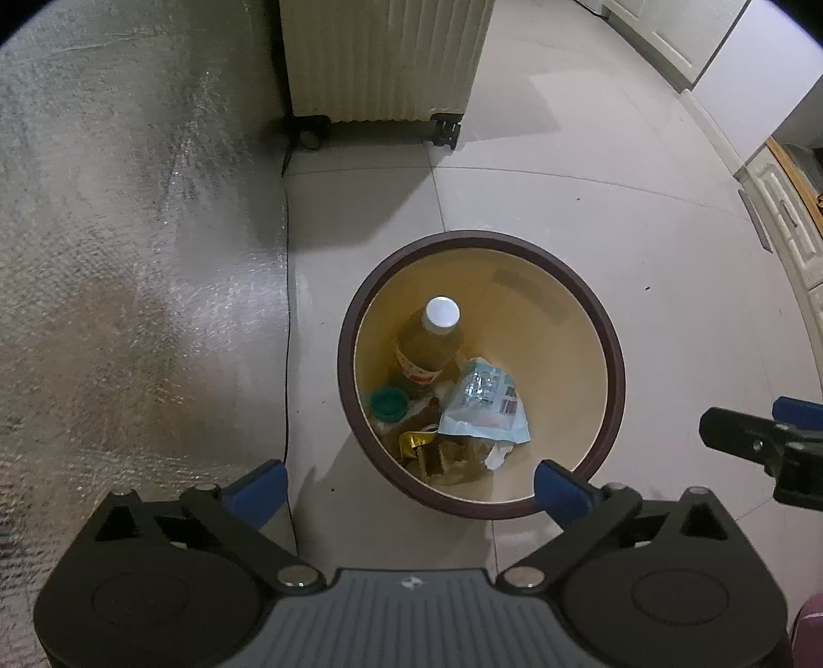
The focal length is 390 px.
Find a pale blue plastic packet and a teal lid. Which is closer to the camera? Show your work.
Pale blue plastic packet: pixel (485, 404), depth ≈ 44.5 cm
Teal lid: pixel (389, 404), depth ≈ 49.9 cm
Depths: 44.5 < 49.9
Closer: pale blue plastic packet
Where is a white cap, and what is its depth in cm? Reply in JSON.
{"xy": [442, 313], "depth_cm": 34.6}
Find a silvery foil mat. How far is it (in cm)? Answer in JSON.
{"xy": [129, 257], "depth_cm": 15.2}
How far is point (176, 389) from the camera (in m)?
0.20
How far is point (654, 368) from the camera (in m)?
0.61
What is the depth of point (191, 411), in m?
0.22
